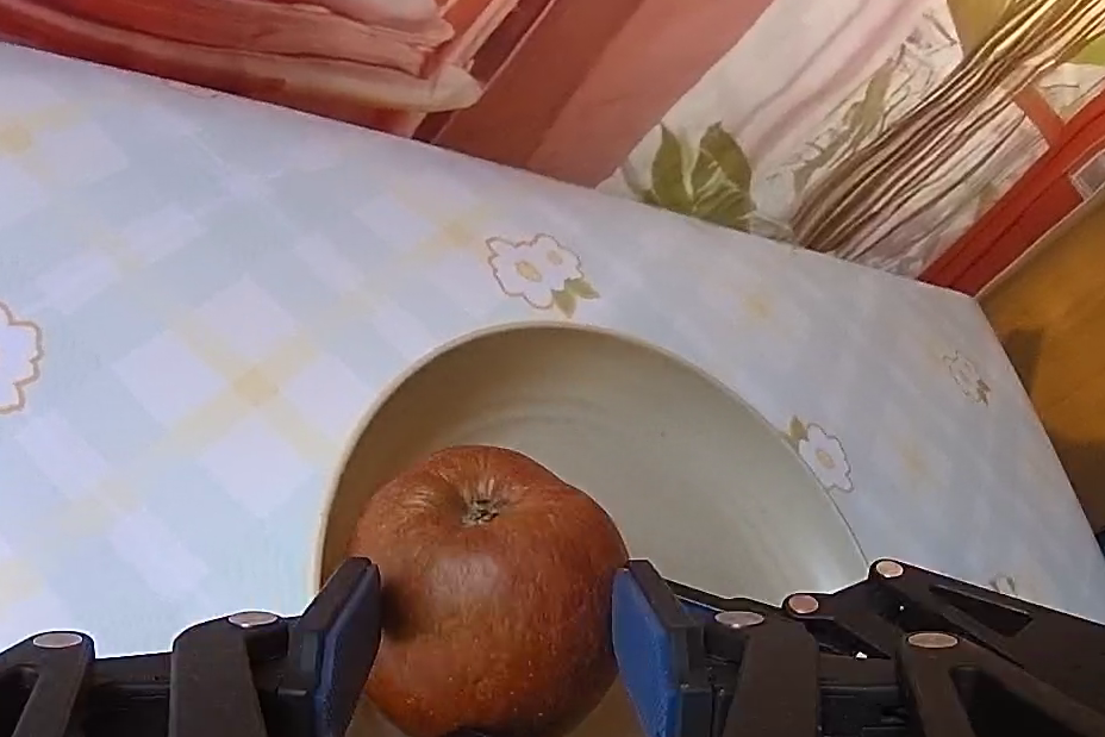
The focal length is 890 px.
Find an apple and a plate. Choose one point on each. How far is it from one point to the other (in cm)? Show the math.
Apple: at (493, 556), depth: about 14.8 cm
Plate: at (704, 492), depth: about 28.7 cm
Gap in the image plane: about 7.1 cm
Depth gap = 28.7 - 14.8 = 13.9 cm
Total distance = sqrt(gap in the image plane^2 + depth gap^2) = sqrt(7.1^2 + 13.9^2) = 15.6 cm
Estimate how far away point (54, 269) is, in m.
0.22
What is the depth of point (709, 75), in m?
0.46
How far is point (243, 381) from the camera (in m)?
0.23
